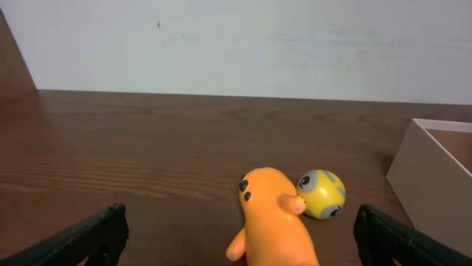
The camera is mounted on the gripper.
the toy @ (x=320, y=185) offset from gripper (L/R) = right: 9.8 centimetres
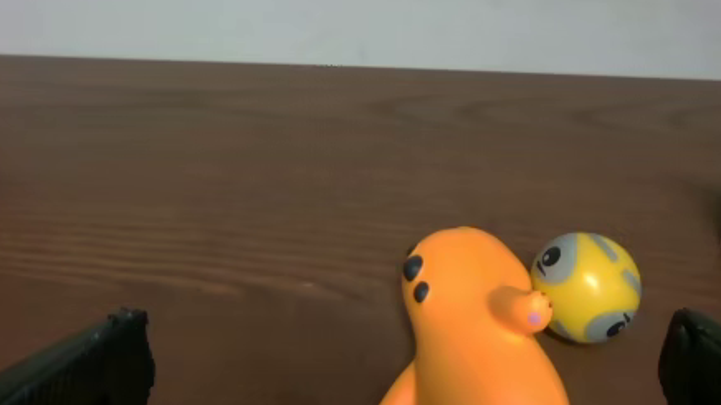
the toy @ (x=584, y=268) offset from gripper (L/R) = right: 9.8 centimetres
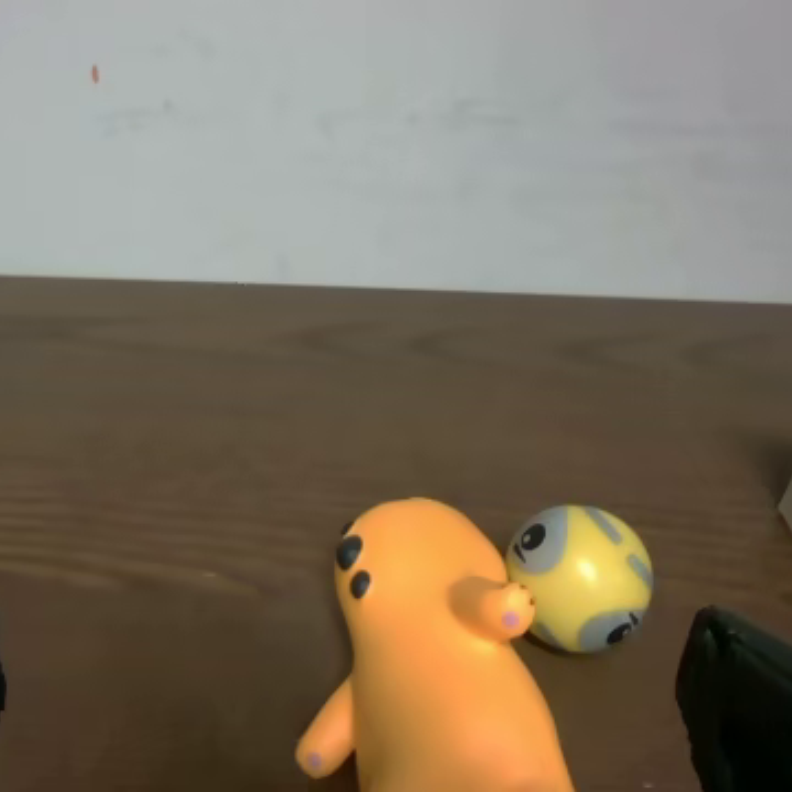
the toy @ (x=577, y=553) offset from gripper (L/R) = right: 9.8 centimetres
